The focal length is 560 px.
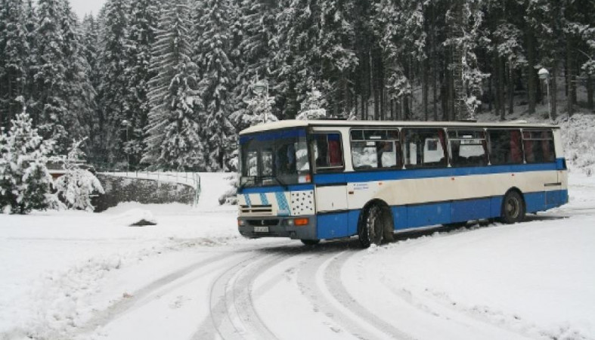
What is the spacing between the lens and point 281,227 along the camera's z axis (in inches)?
494

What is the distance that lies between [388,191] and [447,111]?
32.3 meters

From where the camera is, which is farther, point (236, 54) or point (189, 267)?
point (236, 54)

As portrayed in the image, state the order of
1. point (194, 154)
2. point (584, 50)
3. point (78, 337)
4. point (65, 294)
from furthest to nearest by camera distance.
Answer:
1. point (194, 154)
2. point (584, 50)
3. point (65, 294)
4. point (78, 337)

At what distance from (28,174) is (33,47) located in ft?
142

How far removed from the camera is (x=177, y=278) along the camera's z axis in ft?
32.7

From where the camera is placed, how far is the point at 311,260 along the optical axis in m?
11.9

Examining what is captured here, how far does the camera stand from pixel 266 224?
12.9 m

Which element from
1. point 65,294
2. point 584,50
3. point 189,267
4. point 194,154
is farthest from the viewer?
point 194,154

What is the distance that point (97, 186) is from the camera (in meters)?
34.9

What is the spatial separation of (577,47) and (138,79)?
1650 inches

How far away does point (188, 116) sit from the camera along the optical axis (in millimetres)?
49531

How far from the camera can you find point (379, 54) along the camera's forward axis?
5088 cm

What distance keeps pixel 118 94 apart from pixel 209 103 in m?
15.6

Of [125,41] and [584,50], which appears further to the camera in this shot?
[125,41]

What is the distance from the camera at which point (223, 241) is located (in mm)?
15625

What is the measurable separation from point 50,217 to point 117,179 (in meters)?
28.7

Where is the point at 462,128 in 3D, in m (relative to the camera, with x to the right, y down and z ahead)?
(4.86, -1.24, 16.42)

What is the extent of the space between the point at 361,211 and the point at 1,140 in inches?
704

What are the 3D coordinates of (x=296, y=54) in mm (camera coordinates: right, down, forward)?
(-60, -9142, 44125)

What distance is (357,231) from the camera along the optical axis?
1330 centimetres

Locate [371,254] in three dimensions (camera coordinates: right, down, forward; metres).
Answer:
(1.64, 1.87, 12.35)

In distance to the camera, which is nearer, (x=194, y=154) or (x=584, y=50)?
(x=584, y=50)
